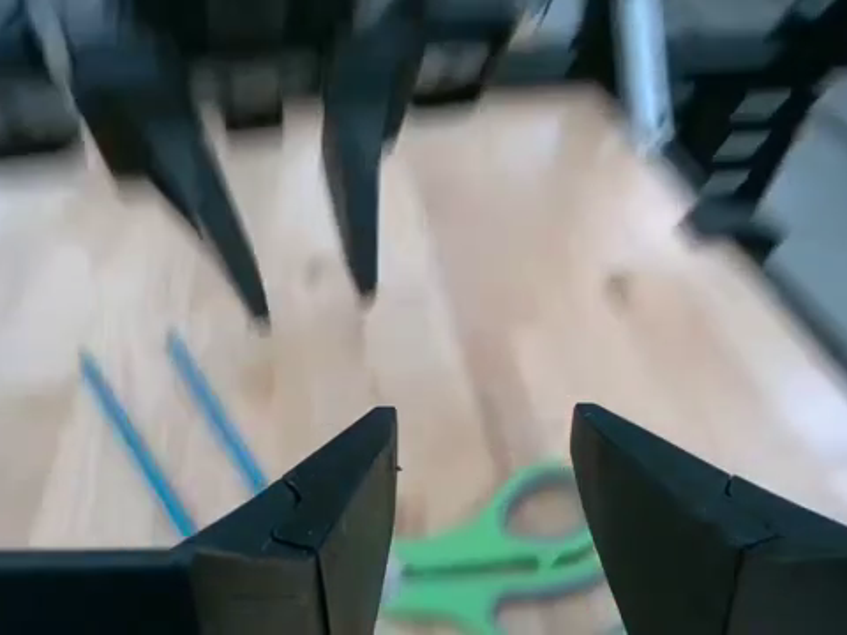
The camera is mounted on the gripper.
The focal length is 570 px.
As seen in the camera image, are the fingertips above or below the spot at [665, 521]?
Above.
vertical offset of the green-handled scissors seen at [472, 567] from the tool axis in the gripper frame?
Down by 9.9 cm.
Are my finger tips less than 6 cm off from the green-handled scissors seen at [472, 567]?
Nope.
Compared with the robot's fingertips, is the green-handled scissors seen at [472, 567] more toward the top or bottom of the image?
Bottom.
